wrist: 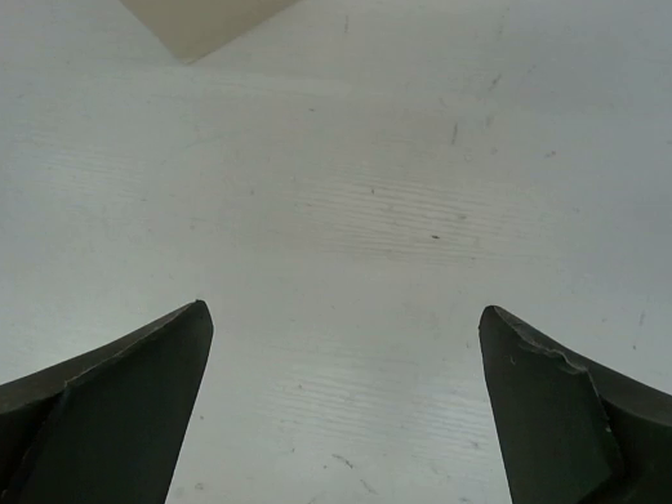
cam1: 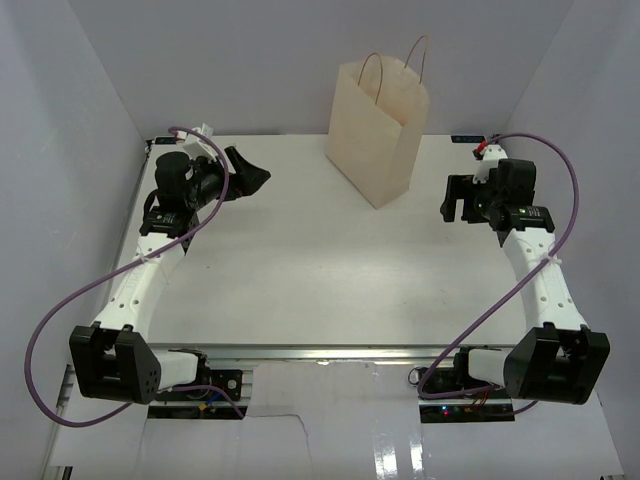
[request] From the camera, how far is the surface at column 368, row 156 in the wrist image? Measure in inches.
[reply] I'd say 13in.
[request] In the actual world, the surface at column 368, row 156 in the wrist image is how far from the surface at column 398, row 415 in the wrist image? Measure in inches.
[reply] About 7in.
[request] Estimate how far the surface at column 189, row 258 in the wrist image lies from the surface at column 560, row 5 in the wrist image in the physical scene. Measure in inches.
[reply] My estimate is 12in.
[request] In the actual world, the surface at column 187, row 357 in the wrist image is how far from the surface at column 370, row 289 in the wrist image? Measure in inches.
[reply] Just about 8in.
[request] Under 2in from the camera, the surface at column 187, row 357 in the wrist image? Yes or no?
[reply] no
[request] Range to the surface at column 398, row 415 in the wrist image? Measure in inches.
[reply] 13in.
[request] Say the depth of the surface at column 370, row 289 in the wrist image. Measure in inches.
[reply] Maybe 13in.
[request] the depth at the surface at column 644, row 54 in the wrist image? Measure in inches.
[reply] I'd estimate 12in.
